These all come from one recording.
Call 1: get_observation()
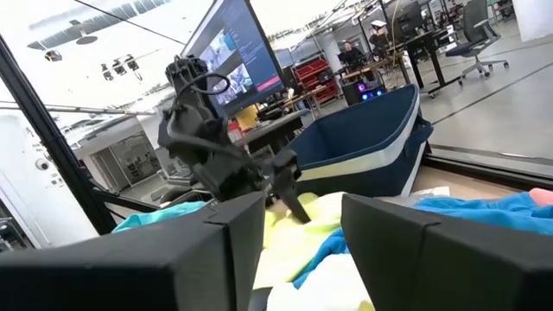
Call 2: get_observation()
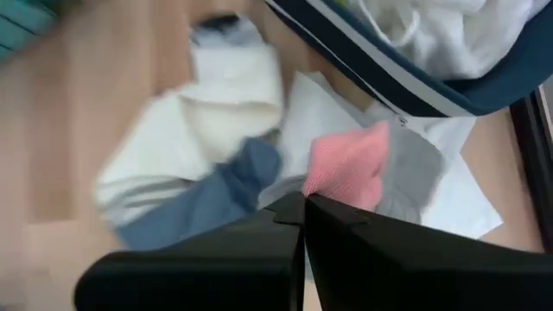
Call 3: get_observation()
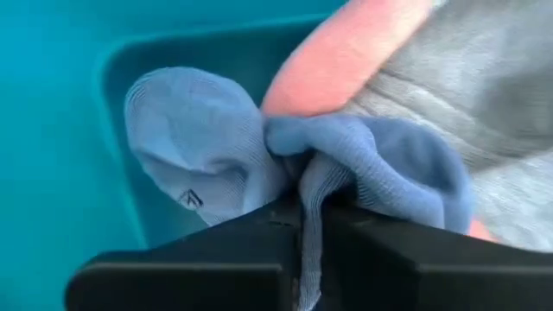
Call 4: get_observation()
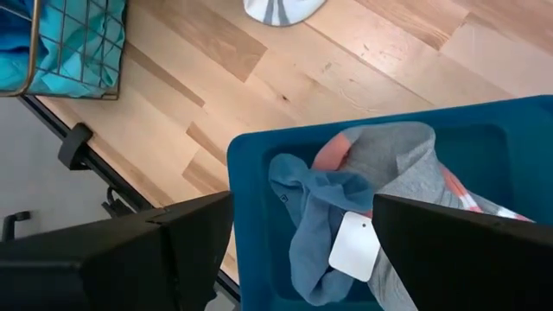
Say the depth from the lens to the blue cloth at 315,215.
Around 0.23m.

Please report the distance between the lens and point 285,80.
Around 0.31m.

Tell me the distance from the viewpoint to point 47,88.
Around 0.28m.

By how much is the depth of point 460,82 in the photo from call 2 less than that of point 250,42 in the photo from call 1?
0.85m.

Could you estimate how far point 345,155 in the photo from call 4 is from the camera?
Around 0.24m.

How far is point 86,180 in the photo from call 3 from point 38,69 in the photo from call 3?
Around 0.04m.

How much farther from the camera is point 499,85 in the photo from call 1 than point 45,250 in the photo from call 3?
3.71m.

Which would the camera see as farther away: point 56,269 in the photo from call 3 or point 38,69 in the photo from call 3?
Point 56,269 in the photo from call 3.

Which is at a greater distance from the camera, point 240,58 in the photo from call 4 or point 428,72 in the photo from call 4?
Point 240,58 in the photo from call 4.

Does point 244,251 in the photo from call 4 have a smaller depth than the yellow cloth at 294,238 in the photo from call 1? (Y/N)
Y.

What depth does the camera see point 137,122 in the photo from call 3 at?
Around 0.10m.

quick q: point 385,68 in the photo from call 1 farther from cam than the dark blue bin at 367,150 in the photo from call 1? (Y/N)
Y.

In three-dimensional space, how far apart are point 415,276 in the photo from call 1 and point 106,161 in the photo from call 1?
Around 5.07m.

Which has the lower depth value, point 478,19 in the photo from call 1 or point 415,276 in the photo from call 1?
Point 415,276 in the photo from call 1.

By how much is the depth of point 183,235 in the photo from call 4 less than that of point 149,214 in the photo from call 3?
0.05m.

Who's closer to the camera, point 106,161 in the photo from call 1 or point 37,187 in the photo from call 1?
Point 37,187 in the photo from call 1.

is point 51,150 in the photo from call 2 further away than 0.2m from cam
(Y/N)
Y.

